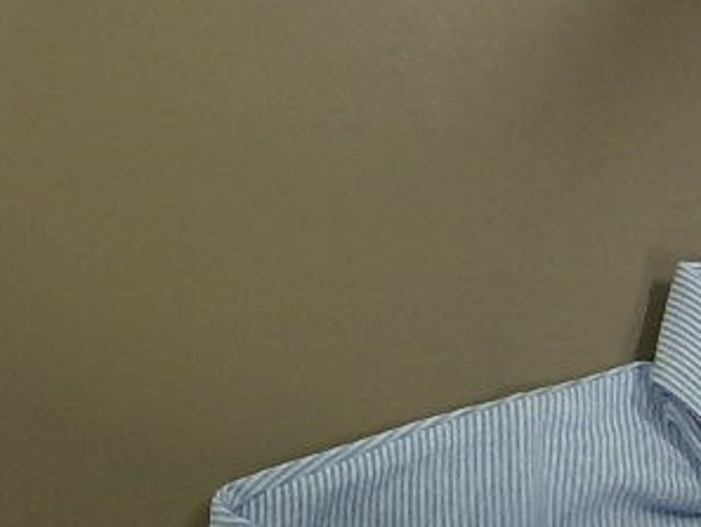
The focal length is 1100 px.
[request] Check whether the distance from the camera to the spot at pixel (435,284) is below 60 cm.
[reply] yes
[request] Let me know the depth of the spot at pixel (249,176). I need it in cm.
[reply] 34.6 cm
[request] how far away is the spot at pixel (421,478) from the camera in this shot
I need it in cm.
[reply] 33.4 cm
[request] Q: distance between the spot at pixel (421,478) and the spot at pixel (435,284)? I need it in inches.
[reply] 2.4 in
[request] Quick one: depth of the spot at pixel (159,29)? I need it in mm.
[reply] 352 mm
